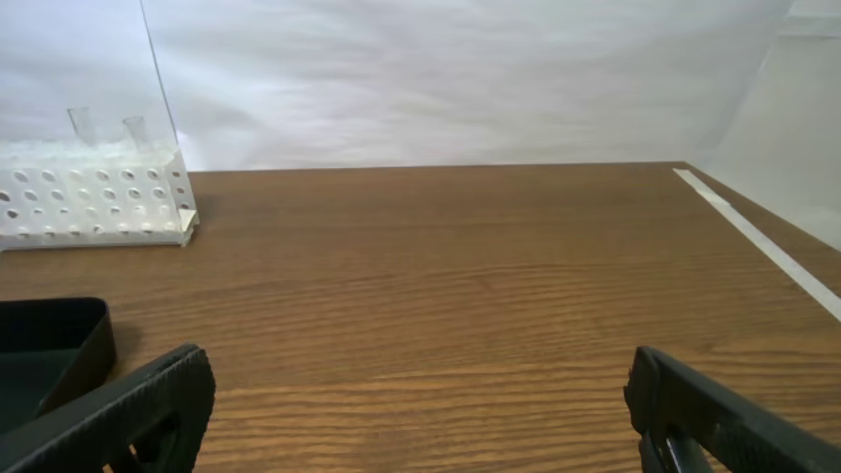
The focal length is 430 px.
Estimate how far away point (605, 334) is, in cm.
35.6
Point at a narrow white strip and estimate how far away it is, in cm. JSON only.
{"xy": [812, 287], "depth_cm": 42.5}
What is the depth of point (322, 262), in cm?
42.4
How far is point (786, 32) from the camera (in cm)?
60.5
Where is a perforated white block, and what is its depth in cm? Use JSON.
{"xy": [103, 195], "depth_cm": 40.1}
